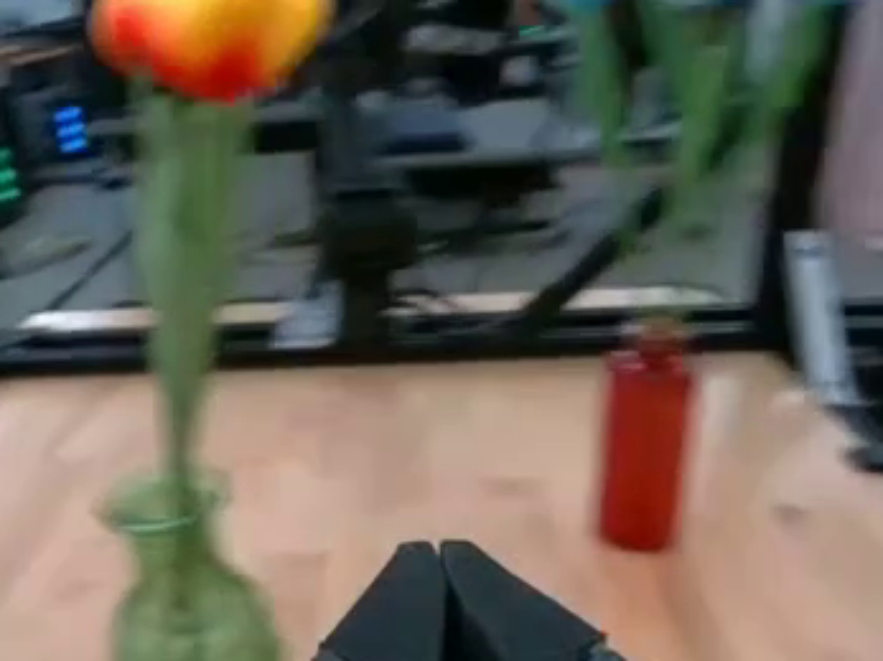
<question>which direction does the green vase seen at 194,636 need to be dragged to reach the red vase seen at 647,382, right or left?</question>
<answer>Right</answer>
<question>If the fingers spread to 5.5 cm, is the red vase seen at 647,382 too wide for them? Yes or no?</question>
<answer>No</answer>
